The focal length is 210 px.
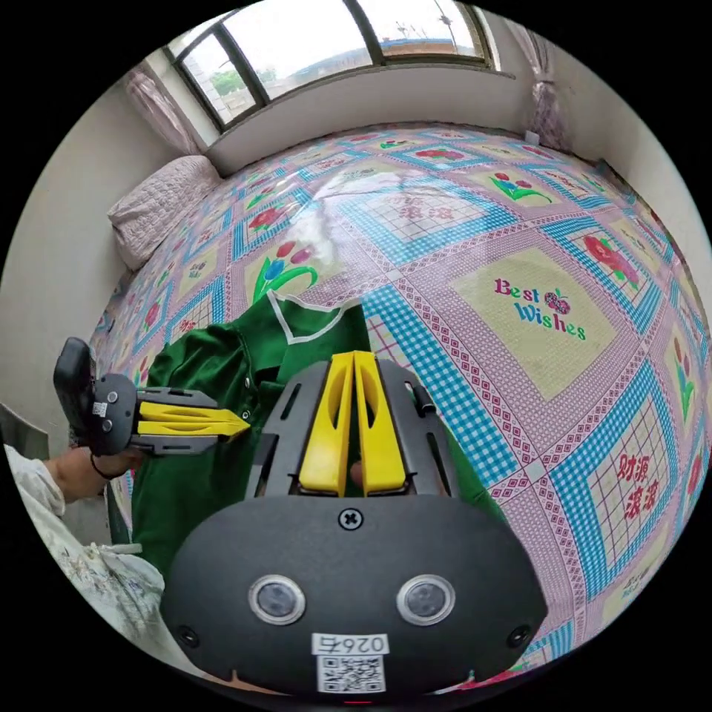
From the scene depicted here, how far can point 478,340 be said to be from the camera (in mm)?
228

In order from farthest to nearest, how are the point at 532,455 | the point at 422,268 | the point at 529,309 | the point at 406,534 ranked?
the point at 422,268 > the point at 529,309 > the point at 532,455 > the point at 406,534

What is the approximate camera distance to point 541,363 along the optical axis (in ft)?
0.63

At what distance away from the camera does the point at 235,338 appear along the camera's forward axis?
12.33 inches

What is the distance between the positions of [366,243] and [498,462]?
388 mm

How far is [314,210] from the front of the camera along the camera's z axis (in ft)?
1.50

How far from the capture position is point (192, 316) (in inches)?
17.64

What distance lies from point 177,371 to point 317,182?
714 millimetres

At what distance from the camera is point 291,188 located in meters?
0.60

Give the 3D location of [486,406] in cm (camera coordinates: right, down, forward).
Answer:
(14.2, 5.1, 19.8)

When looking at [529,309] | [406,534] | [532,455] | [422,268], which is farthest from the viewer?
[422,268]

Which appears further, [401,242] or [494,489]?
[401,242]

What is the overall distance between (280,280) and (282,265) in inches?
1.89

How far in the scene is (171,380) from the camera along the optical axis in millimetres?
350

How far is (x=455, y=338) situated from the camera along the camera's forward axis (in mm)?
238

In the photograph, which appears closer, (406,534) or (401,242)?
(406,534)

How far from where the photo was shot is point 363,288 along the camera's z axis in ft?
1.01

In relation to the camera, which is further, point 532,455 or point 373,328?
point 373,328

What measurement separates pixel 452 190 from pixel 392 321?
1.308 feet

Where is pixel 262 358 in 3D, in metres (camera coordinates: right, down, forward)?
(-0.140, -0.002, 0.291)

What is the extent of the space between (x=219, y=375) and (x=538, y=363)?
46.2 centimetres

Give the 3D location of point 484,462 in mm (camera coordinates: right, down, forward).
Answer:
(133, 106, 176)

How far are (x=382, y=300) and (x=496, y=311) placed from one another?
0.16 metres
